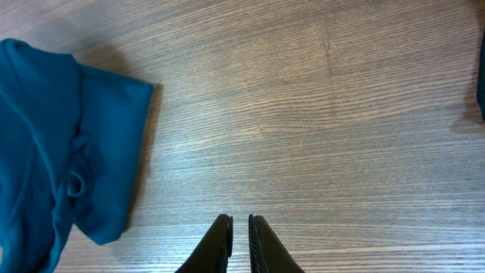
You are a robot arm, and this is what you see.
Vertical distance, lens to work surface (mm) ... 250
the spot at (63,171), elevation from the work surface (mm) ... 61
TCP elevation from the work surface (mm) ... 160
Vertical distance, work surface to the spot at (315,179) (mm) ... 0
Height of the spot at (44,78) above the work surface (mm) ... 68
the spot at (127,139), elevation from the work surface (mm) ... 18
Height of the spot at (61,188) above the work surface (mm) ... 66
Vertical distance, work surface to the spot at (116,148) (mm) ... 21
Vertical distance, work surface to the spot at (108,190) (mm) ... 24
